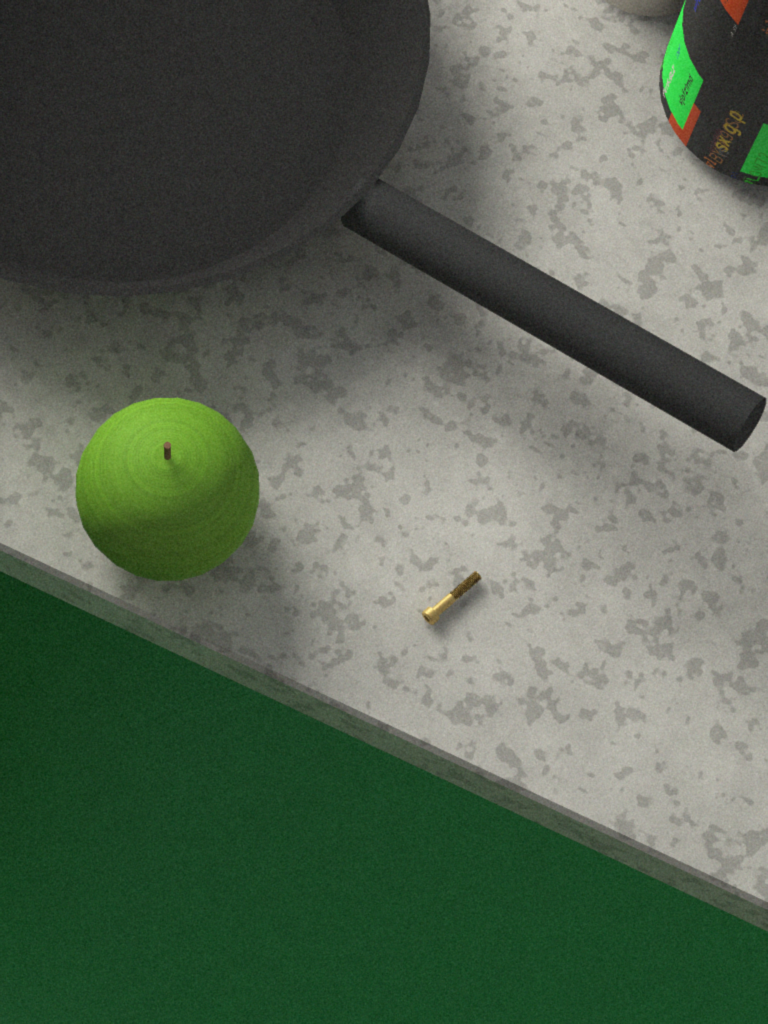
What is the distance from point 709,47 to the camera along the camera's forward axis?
78.7cm

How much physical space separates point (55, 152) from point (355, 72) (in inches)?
4.90

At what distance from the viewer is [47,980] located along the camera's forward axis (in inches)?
60.84

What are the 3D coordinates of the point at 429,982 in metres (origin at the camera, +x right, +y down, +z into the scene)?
(0.034, 0.353, 1.570)

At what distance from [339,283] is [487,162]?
0.082 meters

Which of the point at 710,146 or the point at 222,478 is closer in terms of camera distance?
the point at 222,478

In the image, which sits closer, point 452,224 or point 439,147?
point 452,224

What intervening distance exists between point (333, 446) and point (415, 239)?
84 millimetres

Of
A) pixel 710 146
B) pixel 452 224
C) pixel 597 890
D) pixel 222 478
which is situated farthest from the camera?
pixel 597 890

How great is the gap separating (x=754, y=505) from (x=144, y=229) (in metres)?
0.257

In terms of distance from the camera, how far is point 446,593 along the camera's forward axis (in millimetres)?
769

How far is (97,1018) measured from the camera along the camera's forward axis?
1539 millimetres

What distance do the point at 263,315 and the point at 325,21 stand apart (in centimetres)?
13.4

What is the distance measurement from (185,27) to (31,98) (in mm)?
70

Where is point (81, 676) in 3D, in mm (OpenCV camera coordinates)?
(-236, 128, 1631)

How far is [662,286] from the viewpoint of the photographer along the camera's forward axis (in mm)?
824

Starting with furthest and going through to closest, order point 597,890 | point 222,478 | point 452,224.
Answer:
point 597,890
point 452,224
point 222,478

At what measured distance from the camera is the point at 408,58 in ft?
2.649

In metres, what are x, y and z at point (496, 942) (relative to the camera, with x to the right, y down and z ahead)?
(0.085, 0.327, 1.586)

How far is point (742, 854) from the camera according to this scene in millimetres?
744

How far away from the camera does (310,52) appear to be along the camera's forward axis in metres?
0.844

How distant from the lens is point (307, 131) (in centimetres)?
83.0

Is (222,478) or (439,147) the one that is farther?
(439,147)
